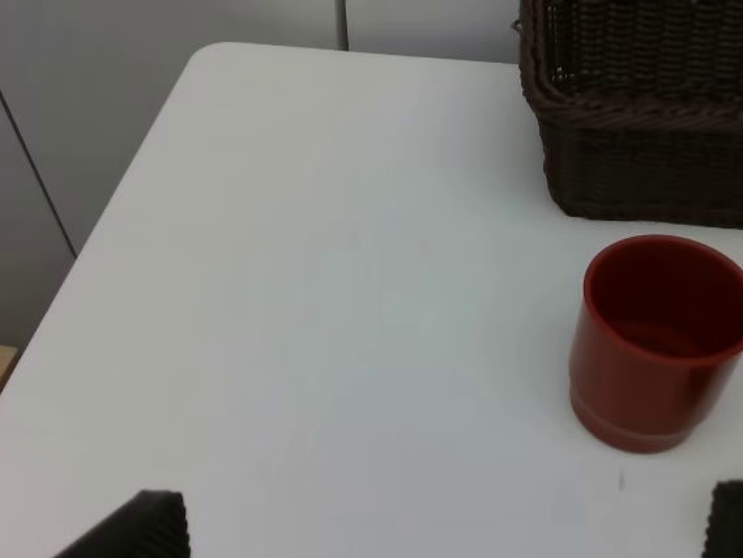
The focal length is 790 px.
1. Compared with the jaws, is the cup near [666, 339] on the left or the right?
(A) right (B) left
A
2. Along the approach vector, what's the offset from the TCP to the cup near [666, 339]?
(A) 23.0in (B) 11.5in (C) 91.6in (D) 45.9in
B
